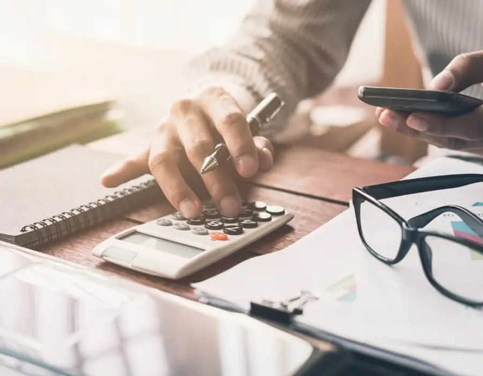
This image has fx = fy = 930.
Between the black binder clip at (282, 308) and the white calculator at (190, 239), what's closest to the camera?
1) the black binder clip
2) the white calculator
1
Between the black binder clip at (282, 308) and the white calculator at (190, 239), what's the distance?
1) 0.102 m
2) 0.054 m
1
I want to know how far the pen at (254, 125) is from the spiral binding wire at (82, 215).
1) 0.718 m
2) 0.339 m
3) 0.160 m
3
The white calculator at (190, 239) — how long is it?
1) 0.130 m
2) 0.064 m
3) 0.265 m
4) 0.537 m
1
